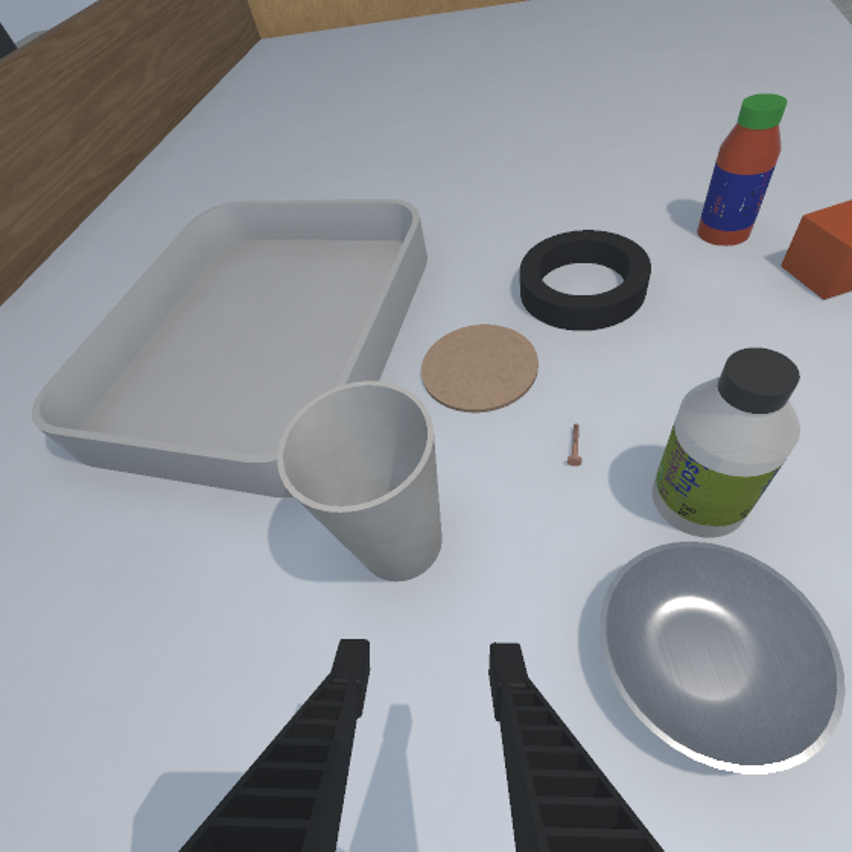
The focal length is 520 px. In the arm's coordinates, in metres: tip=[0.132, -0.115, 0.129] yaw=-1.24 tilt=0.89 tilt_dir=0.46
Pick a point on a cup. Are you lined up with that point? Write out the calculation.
Cup: at (364, 464)
Going straight down, the gripper lands at: (474, 732)
Error right in the image: about -0.059 m
Error up in the image: about 0.136 m
Image right, in the arm's axes = (cos(yaw), sin(yaw)) = (cos(-1.24), sin(-1.24)) = (0.325, -0.946)
Image up, in the arm's axes = (-sin(yaw), cos(yaw)) = (0.946, 0.325)
Move = error right * image right + error up * image up = -0.059 * (0.325, -0.946) + 0.136 * (0.946, 0.325) = (0.109, 0.100) m
Goal = tip + move = (0.132, -0.115) + (0.109, 0.100) = (0.241, -0.015) m
Distance to move = sqrt(0.109^2 + 0.100^2) = 0.148 m
Lined up (within 0.02 m)? 0.148 >= 0.02, so no
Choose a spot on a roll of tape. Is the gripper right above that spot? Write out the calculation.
Roll of tape: at (584, 308)
Going straight down, the gripper lands at: (474, 732)
Error right in the image: about 0.099 m
Error up in the image: about 0.291 m
Image right, in the arm's axes = (cos(yaw), sin(yaw)) = (cos(-1.24), sin(-1.24)) = (0.325, -0.946)
Image up, in the arm's axes = (-sin(yaw), cos(yaw)) = (0.946, 0.325)
Move = error right * image right + error up * image up = 0.099 * (0.325, -0.946) + 0.291 * (0.946, 0.325) = (0.307, 0.001) m
Goal = tip + move = (0.132, -0.115) + (0.307, 0.001) = (0.439, -0.114) m
Distance to move = sqrt(0.307^2 + 0.001^2) = 0.307 m
Lined up (within 0.02 m)? 0.307 >= 0.02, so no
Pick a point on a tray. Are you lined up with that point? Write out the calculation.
Tray: at (238, 340)
Going straight down, the gripper lands at: (474, 732)
Error right in the image: about -0.214 m
Error up in the image: about 0.322 m
Image right, in the arm's axes = (cos(yaw), sin(yaw)) = (cos(-1.24), sin(-1.24)) = (0.325, -0.946)
Image up, in the arm's axes = (-sin(yaw), cos(yaw)) = (0.946, 0.325)
Move = error right * image right + error up * image up = -0.214 * (0.325, -0.946) + 0.322 * (0.946, 0.325) = (0.235, 0.307) m
Goal = tip + move = (0.132, -0.115) + (0.235, 0.307) = (0.367, 0.192) m
Distance to move = sqrt(0.235^2 + 0.307^2) = 0.387 m
Lined up (within 0.02 m)? 0.387 >= 0.02, so no
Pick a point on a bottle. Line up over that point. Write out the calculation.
Bottle: at (728, 443)
Going straight down, the gripper lands at: (474, 732)
Error right in the image: about 0.133 m
Error up in the image: about 0.110 m
Image right, in the arm's axes = (cos(yaw), sin(yaw)) = (cos(-1.24), sin(-1.24)) = (0.325, -0.946)
Image up, in the arm's axes = (-sin(yaw), cos(yaw)) = (0.946, 0.325)
Move = error right * image right + error up * image up = 0.133 * (0.325, -0.946) + 0.110 * (0.946, 0.325) = (0.147, -0.090) m
Goal = tip + move = (0.132, -0.115) + (0.147, -0.090) = (0.279, -0.205) m
Distance to move = sqrt(0.147^2 + (-0.090)^2) = 0.172 m
Lined up to begin with (within 0.02 m)? 0.172 >= 0.02, so no
